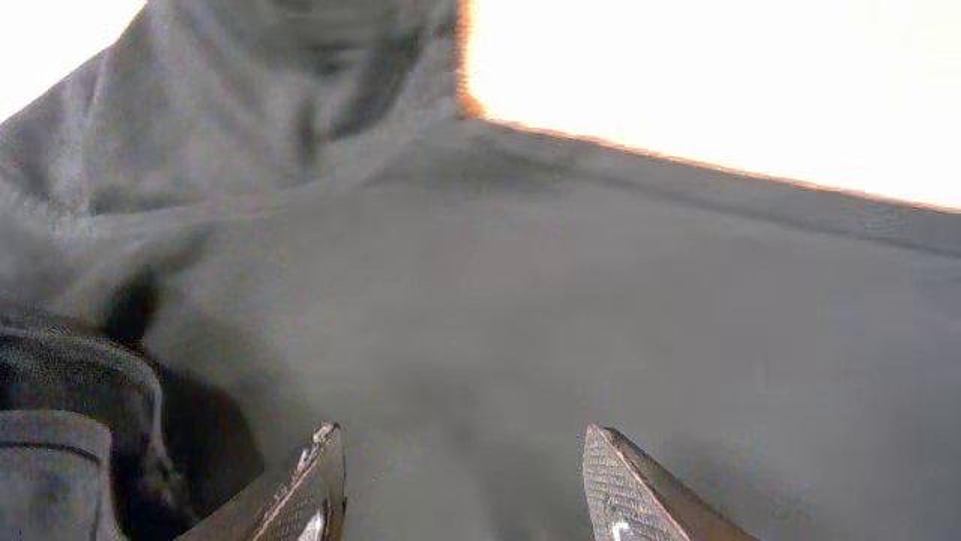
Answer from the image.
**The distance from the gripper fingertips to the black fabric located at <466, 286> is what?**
About 3 inches

